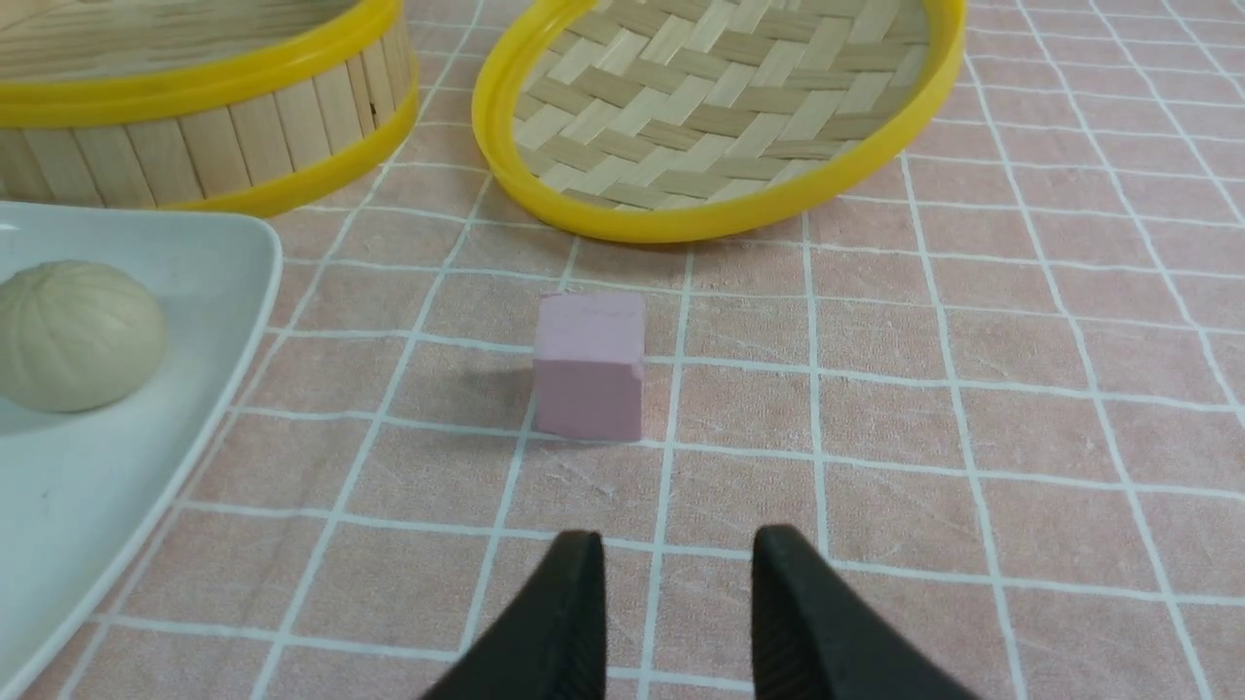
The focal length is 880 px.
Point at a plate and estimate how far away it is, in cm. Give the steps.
Pixel: (681, 118)
Edges: (473, 122), (928, 122)
Apparent size = 928 - 473 = 455 px
Actual size ≈ 20.2 cm
Distance = focal length × actual size / apparent size = 880 × 20.2 / 455 = 39.1 cm
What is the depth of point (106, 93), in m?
0.328
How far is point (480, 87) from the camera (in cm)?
42.3
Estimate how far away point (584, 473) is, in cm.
27.9
